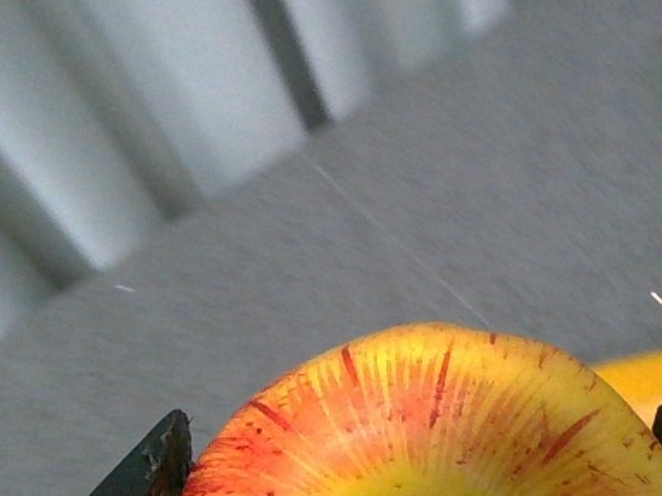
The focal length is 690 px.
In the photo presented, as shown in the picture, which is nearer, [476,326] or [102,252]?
[476,326]

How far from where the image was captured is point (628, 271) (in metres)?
0.307

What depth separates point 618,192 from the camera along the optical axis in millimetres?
343

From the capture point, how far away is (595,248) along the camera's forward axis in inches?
12.68

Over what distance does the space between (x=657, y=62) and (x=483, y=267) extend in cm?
18.1

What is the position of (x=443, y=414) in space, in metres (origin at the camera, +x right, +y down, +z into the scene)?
(0.013, 0.020, 0.080)

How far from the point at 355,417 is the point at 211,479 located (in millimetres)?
18

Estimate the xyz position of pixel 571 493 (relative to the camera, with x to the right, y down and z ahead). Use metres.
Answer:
(0.026, 0.027, 0.074)

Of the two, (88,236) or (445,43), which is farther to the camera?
(445,43)

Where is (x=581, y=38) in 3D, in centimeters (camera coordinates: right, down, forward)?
(16.3, -13.6, 44.8)

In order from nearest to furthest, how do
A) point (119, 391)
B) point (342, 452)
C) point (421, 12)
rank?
point (342, 452) → point (119, 391) → point (421, 12)

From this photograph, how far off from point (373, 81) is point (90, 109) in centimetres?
19.3

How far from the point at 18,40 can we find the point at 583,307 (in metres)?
0.306

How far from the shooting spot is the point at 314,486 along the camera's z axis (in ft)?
0.254

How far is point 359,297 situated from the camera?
1.152 ft

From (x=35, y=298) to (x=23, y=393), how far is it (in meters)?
0.078

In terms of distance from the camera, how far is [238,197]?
0.447m

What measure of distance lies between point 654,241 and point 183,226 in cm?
27.5

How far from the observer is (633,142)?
36.4cm

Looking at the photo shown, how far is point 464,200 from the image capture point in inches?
14.80

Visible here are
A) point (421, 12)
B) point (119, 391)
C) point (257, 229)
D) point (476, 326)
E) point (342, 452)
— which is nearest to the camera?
point (342, 452)

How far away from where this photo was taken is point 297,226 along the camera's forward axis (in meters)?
0.407

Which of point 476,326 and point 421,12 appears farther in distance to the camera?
point 421,12
